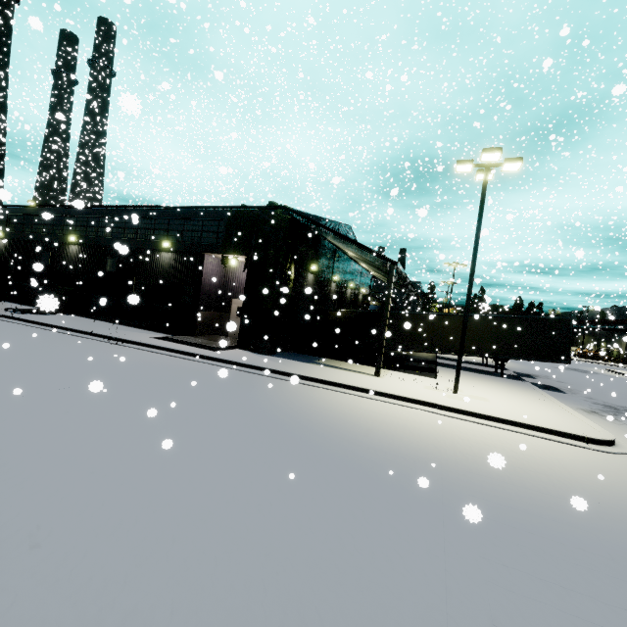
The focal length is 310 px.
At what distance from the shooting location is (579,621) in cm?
349

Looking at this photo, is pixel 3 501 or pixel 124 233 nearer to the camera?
pixel 3 501

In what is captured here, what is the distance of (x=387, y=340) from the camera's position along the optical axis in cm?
2256

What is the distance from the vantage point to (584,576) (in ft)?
13.7

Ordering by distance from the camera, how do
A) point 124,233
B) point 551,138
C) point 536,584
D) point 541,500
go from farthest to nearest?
point 124,233 → point 551,138 → point 541,500 → point 536,584

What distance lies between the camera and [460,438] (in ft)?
28.9

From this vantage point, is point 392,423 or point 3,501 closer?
point 3,501

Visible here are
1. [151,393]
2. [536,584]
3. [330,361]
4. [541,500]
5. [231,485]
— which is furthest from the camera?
[330,361]

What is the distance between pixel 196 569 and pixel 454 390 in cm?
1223

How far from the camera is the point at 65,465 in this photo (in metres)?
5.07

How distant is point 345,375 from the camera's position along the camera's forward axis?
14.0 meters

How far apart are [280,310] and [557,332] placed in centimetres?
1670

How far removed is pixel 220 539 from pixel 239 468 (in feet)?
5.67

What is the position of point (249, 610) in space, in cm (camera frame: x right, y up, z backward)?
(-63, -294, -310)

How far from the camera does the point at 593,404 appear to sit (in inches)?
651

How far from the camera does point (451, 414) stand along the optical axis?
1071 centimetres

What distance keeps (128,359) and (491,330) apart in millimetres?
20411

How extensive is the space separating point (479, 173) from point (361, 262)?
11.2m

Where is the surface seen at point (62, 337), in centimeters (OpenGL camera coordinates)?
(-1236, -118, -1542)

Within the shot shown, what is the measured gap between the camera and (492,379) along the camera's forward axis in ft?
61.1

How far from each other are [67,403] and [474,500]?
917 centimetres

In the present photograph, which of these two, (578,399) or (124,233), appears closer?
(578,399)

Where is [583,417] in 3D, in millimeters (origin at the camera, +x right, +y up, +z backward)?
(10244, -3960, -11898)
